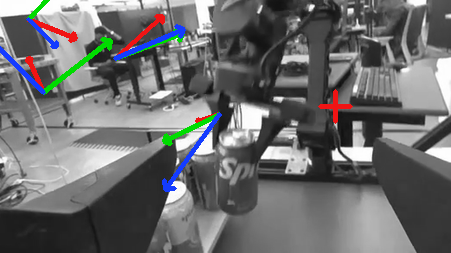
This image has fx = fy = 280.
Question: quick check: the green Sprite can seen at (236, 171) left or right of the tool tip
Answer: left

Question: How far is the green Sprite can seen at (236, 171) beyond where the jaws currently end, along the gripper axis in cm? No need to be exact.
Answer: 23 cm

